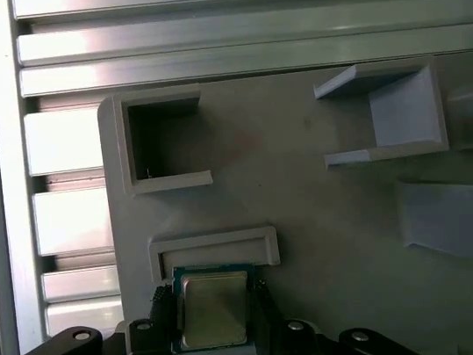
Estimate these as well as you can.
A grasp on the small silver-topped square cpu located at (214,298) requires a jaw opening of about 1.1 inches.
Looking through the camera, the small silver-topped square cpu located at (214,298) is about 5.6 inches away.
